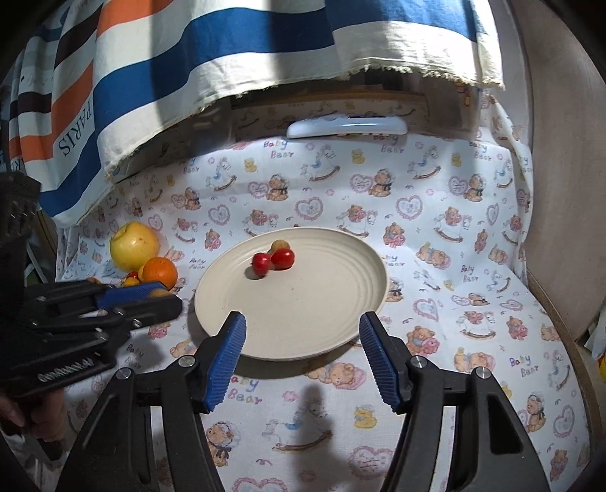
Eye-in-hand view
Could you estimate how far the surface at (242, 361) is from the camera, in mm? 179
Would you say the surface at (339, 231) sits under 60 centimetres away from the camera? yes
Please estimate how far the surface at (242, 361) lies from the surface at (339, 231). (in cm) 18.9
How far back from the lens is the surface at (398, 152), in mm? 238
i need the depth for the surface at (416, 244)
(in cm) 28.4
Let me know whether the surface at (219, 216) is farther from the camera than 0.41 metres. no
